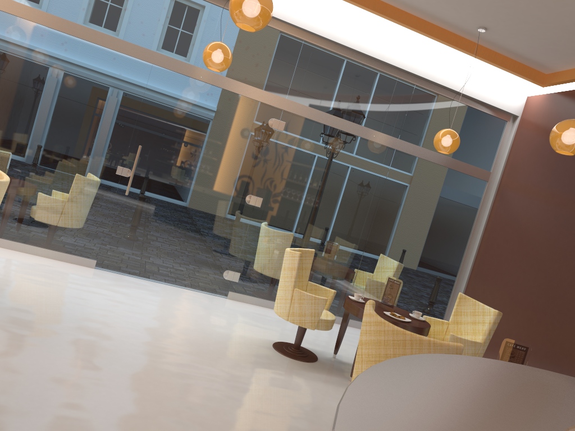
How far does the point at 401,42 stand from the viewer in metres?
6.45

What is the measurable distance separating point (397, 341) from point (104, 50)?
15.4 feet

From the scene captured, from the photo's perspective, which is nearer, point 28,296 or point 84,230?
point 28,296

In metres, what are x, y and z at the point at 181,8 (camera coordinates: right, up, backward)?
(-1.24, 2.41, -5.79)

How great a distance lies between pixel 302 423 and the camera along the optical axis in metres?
3.51

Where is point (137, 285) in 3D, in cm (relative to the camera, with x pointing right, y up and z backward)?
(-173, -81, -574)

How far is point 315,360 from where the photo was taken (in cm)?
494

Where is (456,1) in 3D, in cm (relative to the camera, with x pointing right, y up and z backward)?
(181, 229, -532)

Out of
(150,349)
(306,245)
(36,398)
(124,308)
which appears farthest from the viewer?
(306,245)

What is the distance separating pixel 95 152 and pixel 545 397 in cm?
525

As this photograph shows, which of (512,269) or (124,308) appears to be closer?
(124,308)

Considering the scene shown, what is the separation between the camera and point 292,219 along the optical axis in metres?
6.46

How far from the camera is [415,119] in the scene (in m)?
6.74

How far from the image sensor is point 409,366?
5.31 ft

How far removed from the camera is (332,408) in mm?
3908

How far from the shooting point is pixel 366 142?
259 inches

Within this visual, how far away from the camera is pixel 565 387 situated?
199 cm

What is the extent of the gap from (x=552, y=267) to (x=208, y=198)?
417 cm

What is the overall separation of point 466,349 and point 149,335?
2.97 metres

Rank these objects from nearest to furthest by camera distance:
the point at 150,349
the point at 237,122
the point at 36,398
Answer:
the point at 36,398
the point at 150,349
the point at 237,122

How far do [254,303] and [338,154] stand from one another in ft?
7.33

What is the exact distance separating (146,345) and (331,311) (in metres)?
3.23

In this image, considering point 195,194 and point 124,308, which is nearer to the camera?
point 124,308
